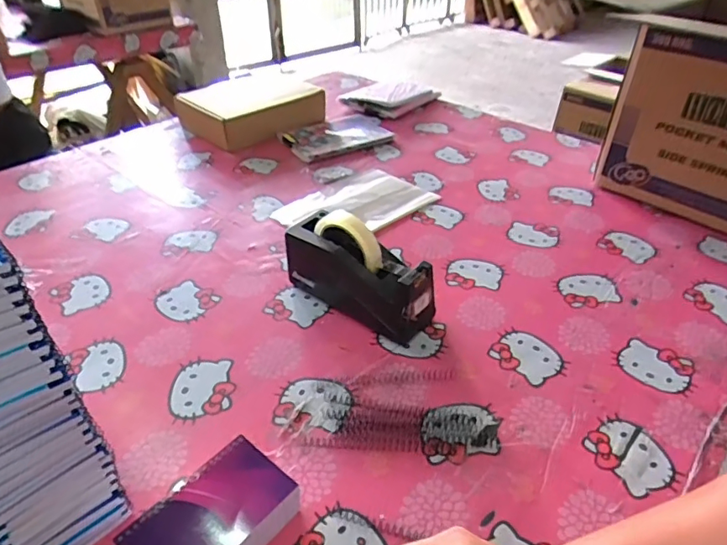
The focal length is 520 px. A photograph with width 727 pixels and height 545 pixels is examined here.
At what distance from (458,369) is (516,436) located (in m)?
0.099

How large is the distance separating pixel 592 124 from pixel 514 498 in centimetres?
164.0

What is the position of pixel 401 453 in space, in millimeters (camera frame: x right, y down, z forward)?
(39, 184, 529)

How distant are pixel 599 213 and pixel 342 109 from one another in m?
0.647

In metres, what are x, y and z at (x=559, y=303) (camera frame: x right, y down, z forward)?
(0.269, 0.042, 0.714)

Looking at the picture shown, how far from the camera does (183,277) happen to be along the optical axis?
758 millimetres

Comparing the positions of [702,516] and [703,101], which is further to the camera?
[703,101]

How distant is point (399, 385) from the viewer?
1.966ft

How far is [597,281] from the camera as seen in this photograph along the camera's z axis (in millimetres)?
744

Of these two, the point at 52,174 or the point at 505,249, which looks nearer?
the point at 505,249

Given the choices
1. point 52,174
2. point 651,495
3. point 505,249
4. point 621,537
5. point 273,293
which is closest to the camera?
point 621,537

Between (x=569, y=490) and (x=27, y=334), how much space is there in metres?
0.484

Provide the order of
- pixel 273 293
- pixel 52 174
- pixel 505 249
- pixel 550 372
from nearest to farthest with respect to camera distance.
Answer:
pixel 550 372
pixel 273 293
pixel 505 249
pixel 52 174

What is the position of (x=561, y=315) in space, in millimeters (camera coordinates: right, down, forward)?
(264, 58, 695)

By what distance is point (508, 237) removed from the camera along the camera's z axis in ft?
2.775

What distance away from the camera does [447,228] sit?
2.857 feet

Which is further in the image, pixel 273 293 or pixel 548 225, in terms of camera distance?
pixel 548 225

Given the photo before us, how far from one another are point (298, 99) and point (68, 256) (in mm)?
598

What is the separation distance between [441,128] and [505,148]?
177 millimetres

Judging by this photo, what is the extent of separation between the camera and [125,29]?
1.903 m

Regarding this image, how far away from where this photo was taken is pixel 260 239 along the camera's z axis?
0.823 metres

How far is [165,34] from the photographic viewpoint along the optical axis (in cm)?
203.1

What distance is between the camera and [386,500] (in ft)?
1.619
